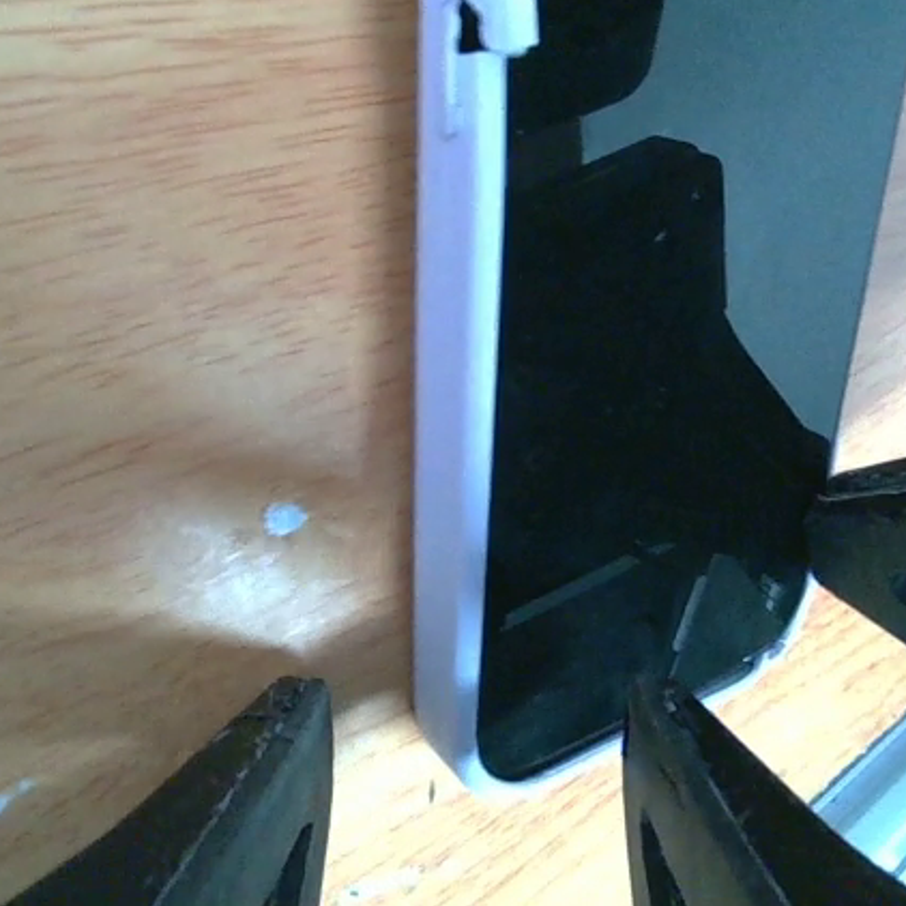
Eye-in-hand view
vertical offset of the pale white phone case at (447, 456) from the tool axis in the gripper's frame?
up: 0.030 metres

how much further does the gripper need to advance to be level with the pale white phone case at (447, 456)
~0.008 metres

